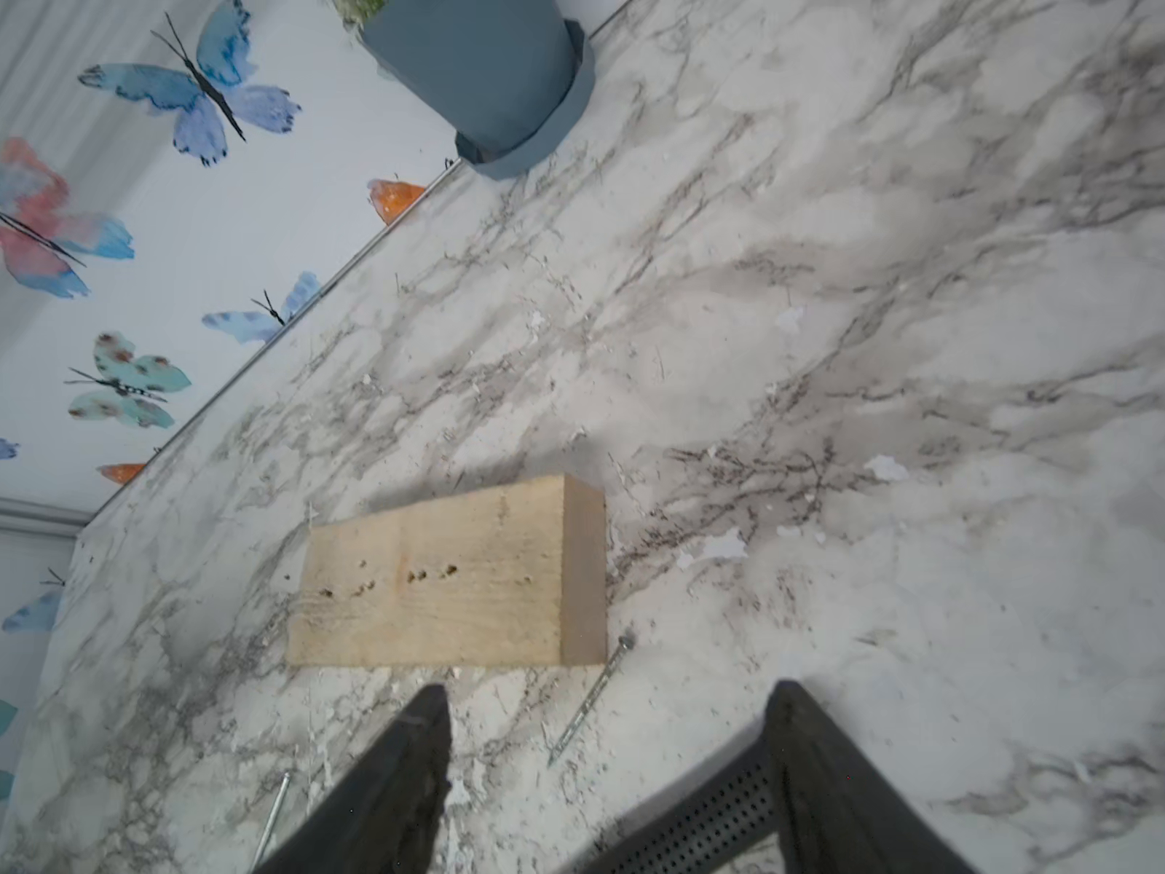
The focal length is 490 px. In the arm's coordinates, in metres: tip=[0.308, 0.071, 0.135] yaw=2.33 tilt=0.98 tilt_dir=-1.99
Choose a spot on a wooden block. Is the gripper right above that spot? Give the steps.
Wooden block: pixel (447, 582)
Spot straight below the gripper: (755, 689)
Gap right in the picture: about -0.138 m
Gap up in the picture: about 0.042 m
Picture right, in the arm's axes = (cos(yaw), sin(yaw)) = (cos(2.33), sin(2.33)) = (-0.688, 0.725)
Picture up, in the arm's axes = (-sin(yaw), cos(yaw)) = (-0.725, -0.688)
Move = gap right * picture right + gap up * picture up = -0.138 * (-0.688, 0.725) + 0.042 * (-0.725, -0.688) = (0.064, -0.129) m
Goal = tip + move = (0.308, 0.071) + (0.064, -0.129) = (0.372, -0.058) m
Length of the move = sqrt(0.064^2 + (-0.129)^2) = 0.144 m
Lined up (within 0.02 m)? 0.144 >= 0.02, so no
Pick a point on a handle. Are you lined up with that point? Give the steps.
Handle: pixel (703, 821)
Spot straight below the gripper: (755, 689)
Gap right in the picture: about -0.020 m
Gap up in the picture: about -0.040 m
Picture right, in the arm's axes = (cos(yaw), sin(yaw)) = (cos(2.33), sin(2.33)) = (-0.688, 0.725)
Picture up, in the arm's axes = (-sin(yaw), cos(yaw)) = (-0.725, -0.688)
Move = gap right * picture right + gap up * picture up = -0.020 * (-0.688, 0.725) + (-0.040) * (-0.725, -0.688) = (0.043, 0.013) m
Goal = tip + move = (0.308, 0.071) + (0.043, 0.013) = (0.351, 0.084) m
Length of the move = sqrt(0.043^2 + 0.013^2) = 0.045 m
Lined up (within 0.02 m)? 0.045 >= 0.02, so no
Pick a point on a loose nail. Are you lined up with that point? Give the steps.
Loose nail: pixel (590, 701)
Spot straight below the gripper: (755, 689)
Gap right in the picture: about -0.075 m
Gap up in the picture: about -0.006 m
Picture right, in the arm's axes = (cos(yaw), sin(yaw)) = (cos(2.33), sin(2.33)) = (-0.688, 0.725)
Picture up, in the arm's axes = (-sin(yaw), cos(yaw)) = (-0.725, -0.688)
Move = gap right * picture right + gap up * picture up = -0.075 * (-0.688, 0.725) + (-0.006) * (-0.725, -0.688) = (0.056, -0.050) m
Goal = tip + move = (0.308, 0.071) + (0.056, -0.050) = (0.364, 0.021) m
Length of the move = sqrt(0.056^2 + (-0.050)^2) = 0.075 m
Lined up (within 0.02 m)? 0.075 >= 0.02, so no
